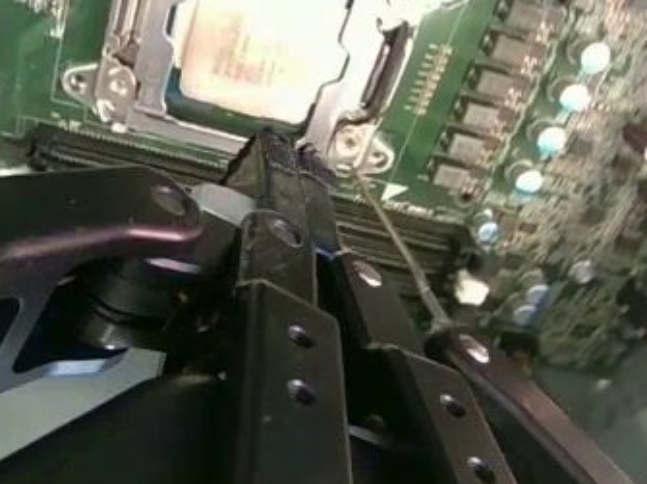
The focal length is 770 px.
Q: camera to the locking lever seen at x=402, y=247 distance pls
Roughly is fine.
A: 25 cm.
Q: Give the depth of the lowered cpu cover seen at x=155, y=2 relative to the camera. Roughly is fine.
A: 20 cm.
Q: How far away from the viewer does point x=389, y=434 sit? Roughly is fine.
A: 10 cm.
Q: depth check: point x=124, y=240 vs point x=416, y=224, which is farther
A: Point x=416, y=224.
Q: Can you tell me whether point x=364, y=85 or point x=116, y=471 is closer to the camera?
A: Point x=116, y=471.
